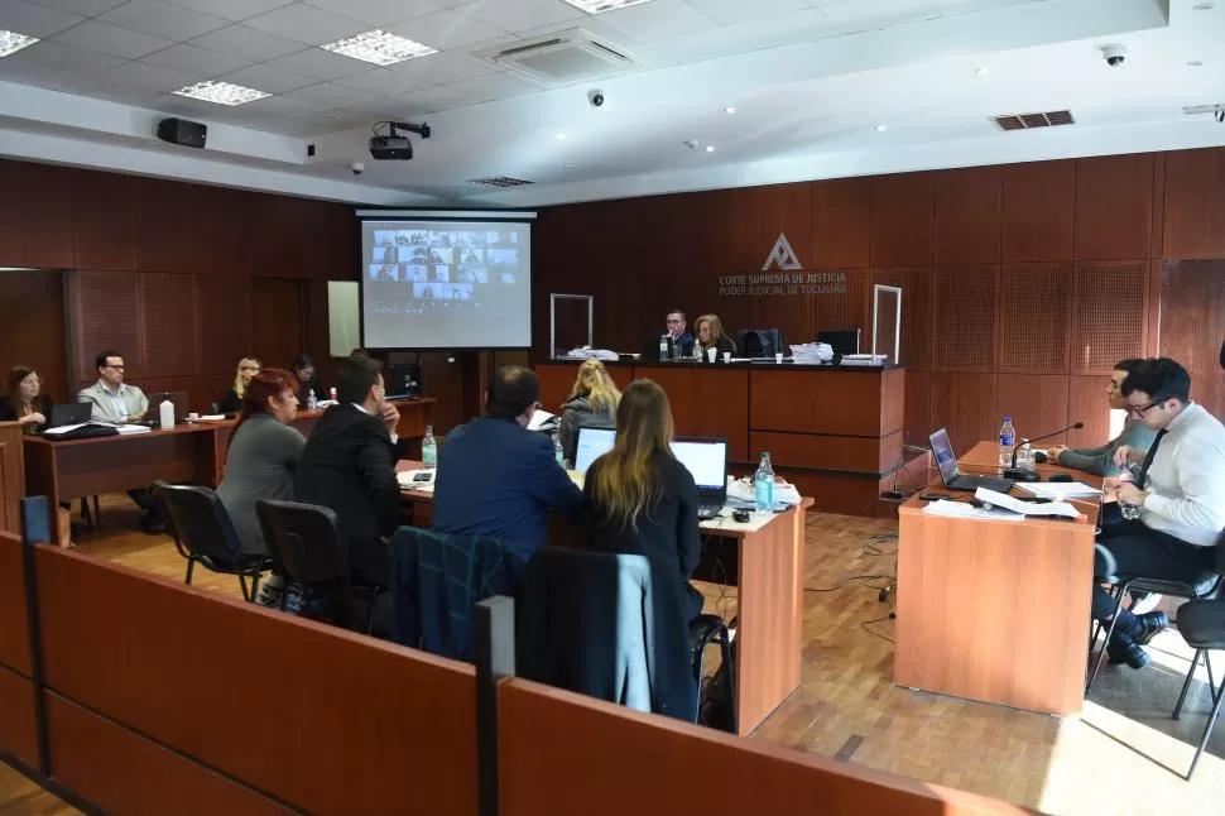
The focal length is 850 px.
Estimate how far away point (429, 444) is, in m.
4.508
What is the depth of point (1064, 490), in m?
3.891
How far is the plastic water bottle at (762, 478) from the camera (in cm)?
350.2
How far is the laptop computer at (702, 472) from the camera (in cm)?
355.7
